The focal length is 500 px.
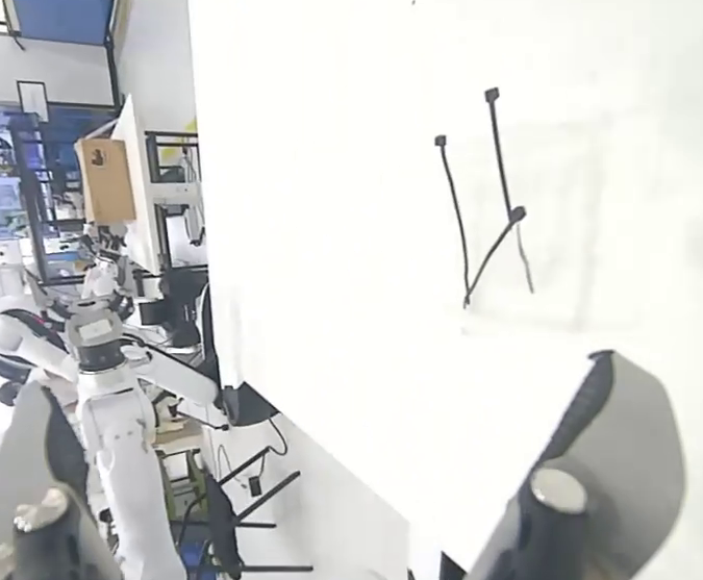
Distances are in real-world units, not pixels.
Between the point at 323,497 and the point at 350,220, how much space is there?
80.38 inches

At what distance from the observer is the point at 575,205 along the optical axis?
9.33 inches

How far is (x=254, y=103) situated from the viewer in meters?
0.565

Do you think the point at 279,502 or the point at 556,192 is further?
the point at 279,502

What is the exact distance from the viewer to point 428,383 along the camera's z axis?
13.18 inches

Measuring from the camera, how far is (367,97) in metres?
0.375

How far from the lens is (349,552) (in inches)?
78.66

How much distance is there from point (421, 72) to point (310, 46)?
15.9 centimetres

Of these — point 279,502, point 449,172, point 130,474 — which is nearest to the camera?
point 449,172

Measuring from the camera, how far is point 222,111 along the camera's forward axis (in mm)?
664

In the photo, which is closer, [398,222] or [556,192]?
[556,192]

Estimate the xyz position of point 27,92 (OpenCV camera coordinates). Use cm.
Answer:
(-282.4, -169.6, 416.8)

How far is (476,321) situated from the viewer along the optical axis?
0.293 meters

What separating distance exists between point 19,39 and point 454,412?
5.342 meters

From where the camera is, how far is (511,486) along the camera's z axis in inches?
10.77

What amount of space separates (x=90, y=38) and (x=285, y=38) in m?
4.806

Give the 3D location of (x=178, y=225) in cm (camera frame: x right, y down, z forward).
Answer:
(-95.2, -33.6, 264.0)

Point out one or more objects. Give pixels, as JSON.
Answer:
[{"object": "zip ties", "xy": [517, 212]}]
